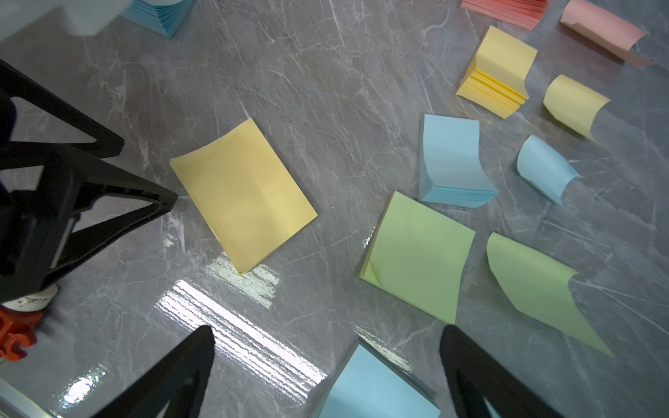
Query: How far from the tips of my gripper is the curled yellow page near (x=576, y=103)?
Result: 31.1 cm
Query: How far from the tips of my gripper is the loose green page near (x=543, y=289)?
Result: 21.0 cm
Query: How far from the tips of my gripper is the curled blue page near (x=544, y=166)?
Result: 25.1 cm
